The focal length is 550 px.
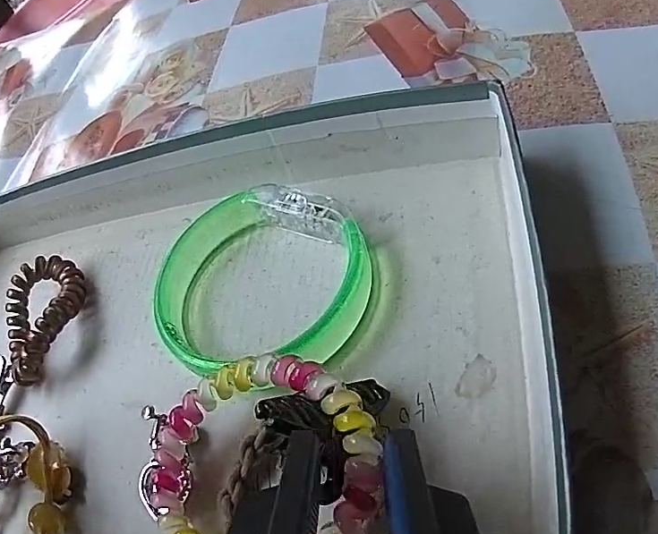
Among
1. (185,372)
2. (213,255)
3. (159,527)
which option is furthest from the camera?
(213,255)

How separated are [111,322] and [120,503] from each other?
74 millimetres

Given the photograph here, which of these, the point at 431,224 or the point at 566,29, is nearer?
the point at 431,224

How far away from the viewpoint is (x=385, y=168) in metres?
0.205

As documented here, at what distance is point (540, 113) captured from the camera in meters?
0.204

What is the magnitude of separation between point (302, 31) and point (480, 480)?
25.0cm

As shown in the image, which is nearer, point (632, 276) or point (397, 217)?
point (632, 276)

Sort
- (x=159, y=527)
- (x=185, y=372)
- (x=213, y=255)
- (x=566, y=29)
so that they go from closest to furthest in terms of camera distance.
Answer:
(x=159, y=527), (x=185, y=372), (x=213, y=255), (x=566, y=29)

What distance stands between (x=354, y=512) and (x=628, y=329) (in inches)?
3.82

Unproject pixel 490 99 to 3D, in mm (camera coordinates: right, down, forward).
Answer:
(54, -57, 175)

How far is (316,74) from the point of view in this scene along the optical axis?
10.30 inches

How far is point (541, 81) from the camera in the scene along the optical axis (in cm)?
21.4

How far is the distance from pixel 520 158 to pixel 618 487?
9.7 centimetres

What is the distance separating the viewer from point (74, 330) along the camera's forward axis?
21.2 centimetres

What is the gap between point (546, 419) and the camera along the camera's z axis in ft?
0.390

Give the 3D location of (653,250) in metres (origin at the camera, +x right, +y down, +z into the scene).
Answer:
(0.105, -0.007, 0.157)

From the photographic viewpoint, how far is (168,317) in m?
0.184

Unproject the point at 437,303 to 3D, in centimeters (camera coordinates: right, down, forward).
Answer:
(3.4, 1.1, 16.9)

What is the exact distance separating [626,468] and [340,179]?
14.2 cm

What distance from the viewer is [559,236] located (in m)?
0.172

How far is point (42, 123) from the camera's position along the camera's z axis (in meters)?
0.340

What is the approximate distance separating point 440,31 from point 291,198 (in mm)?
130

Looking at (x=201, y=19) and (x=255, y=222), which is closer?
(x=255, y=222)
